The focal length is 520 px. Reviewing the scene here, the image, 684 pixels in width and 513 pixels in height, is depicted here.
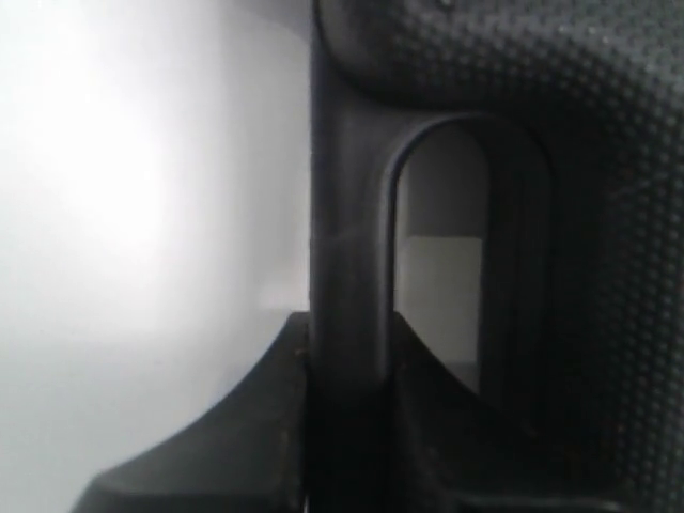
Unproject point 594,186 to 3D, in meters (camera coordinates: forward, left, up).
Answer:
(0.073, -0.035, 0.006)

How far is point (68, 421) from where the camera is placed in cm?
12.2

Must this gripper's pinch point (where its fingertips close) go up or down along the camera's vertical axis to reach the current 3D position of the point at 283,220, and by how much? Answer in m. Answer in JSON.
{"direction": "up", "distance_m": 0.035}

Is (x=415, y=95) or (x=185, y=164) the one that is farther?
(x=185, y=164)

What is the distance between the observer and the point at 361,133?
0.078 m

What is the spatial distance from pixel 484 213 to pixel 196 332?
2.80 inches

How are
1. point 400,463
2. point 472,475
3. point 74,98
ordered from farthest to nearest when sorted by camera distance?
point 74,98 > point 400,463 > point 472,475

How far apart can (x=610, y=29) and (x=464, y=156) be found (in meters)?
0.055

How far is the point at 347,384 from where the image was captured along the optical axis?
0.284 ft

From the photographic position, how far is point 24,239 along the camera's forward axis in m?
0.114

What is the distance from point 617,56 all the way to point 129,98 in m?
0.091

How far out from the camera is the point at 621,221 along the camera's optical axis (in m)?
0.071

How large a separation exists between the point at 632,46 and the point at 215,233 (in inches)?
3.36

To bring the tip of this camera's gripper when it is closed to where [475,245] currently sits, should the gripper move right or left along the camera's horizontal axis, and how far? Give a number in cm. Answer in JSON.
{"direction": "right", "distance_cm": 3.0}

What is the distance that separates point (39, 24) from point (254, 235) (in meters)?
0.060

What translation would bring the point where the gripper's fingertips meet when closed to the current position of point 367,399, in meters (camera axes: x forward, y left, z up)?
(-0.033, -0.003, 0.004)

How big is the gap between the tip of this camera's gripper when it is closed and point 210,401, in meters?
0.033

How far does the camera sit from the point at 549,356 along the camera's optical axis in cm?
8.5

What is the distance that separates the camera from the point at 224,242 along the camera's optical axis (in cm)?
11.7

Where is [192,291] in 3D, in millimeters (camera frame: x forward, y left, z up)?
(119, 33, -13)

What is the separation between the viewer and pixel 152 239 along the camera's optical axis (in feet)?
0.381

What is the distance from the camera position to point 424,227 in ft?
0.395

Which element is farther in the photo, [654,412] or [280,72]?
[280,72]

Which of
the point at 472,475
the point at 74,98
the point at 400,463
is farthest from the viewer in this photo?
the point at 74,98

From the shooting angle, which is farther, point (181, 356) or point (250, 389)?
point (181, 356)

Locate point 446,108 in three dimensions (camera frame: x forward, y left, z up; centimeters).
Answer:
(7.3, -1.5, 1.7)
